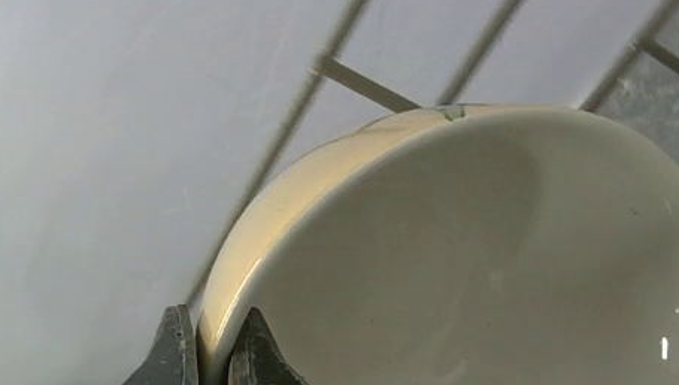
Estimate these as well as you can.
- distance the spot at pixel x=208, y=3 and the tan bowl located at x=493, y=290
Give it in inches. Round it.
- Approx. 17 in
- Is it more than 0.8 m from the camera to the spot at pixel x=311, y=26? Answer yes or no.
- No
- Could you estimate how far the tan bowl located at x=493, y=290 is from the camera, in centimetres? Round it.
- Approx. 18 cm
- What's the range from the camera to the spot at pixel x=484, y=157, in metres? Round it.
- Approx. 0.16 m
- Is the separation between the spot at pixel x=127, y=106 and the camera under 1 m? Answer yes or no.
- Yes
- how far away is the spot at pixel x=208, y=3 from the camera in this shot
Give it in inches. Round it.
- Approx. 21 in
